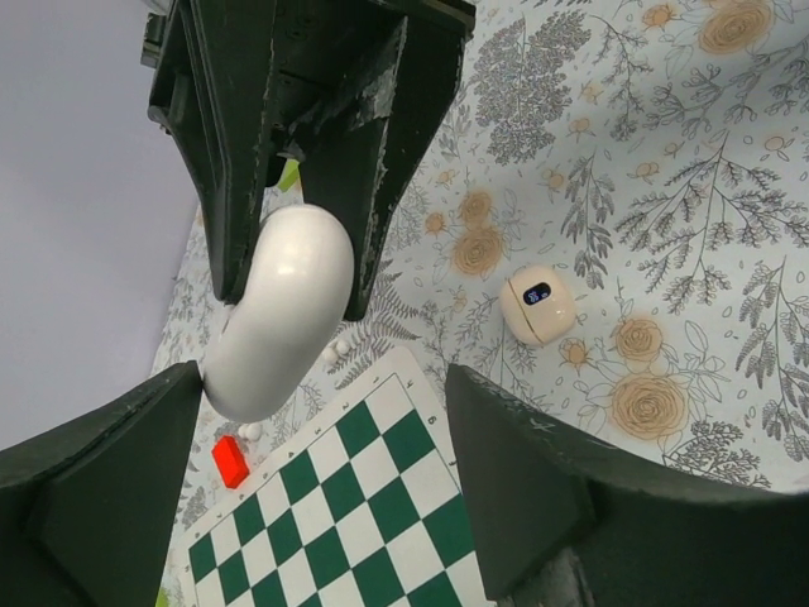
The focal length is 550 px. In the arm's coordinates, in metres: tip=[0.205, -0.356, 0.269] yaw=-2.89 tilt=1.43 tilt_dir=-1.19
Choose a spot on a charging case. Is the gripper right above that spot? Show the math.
Charging case: at (287, 315)
Going straight down, the gripper lands at: (320, 377)
Offset right in the image ≈ 0.019 m, after correcting for the viewing angle (in raw pixels, the point is left of the landing spot)
Offset up in the image ≈ -0.001 m
Image right, in the arm's axes = (cos(yaw), sin(yaw)) = (cos(-2.89), sin(-2.89)) = (-0.969, -0.249)
Image up, in the arm's axes = (-sin(yaw), cos(yaw)) = (0.249, -0.969)
Move = offset right · image right + offset up · image up = 0.019 · (-0.969, -0.249) + (-0.001) · (0.249, -0.969) = (-0.019, -0.004) m
New position = tip + move = (0.205, -0.356) + (-0.019, -0.004) = (0.186, -0.360) m
Distance to move = √((-0.019)² + (-0.004)²) = 0.019 m
Lined up (within 0.02 m)? 0.019 < 0.02, so yes
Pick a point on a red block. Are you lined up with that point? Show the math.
Red block: at (226, 454)
Going straight down, the gripper lands at: (320, 377)
Offset right in the image ≈ -0.347 m
Offset up in the image ≈ 0.080 m, after correcting for the viewing angle (in raw pixels, the point is below the landing spot)
Image right, in the arm's axes = (cos(yaw), sin(yaw)) = (cos(-2.89), sin(-2.89)) = (-0.969, -0.249)
Image up, in the arm's axes = (-sin(yaw), cos(yaw)) = (0.249, -0.969)
Move = offset right · image right + offset up · image up = -0.347 · (-0.969, -0.249) + 0.080 · (0.249, -0.969) = (0.356, 0.009) m
New position = tip + move = (0.205, -0.356) + (0.356, 0.009) = (0.561, -0.347) m
Distance to move = √(0.356² + 0.009²) = 0.356 m
Lined up (within 0.02 m)? 0.356 ≥ 0.02, so no
